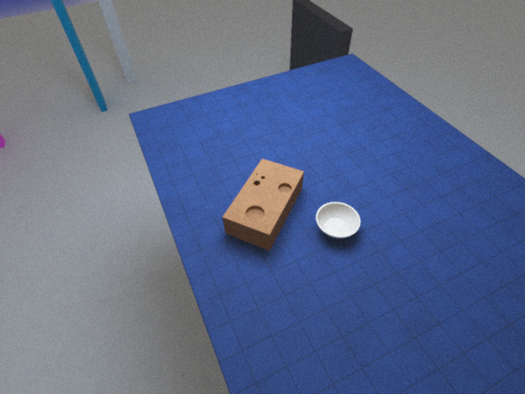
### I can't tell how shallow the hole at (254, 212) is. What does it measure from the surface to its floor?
Approx. 1.2 cm

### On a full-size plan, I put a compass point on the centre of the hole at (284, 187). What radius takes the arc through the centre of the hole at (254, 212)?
Approx. 9.7 cm

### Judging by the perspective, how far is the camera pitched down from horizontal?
Approx. 49°

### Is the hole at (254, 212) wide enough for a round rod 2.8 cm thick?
Yes

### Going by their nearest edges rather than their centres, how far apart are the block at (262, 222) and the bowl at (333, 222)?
Approx. 6.4 cm

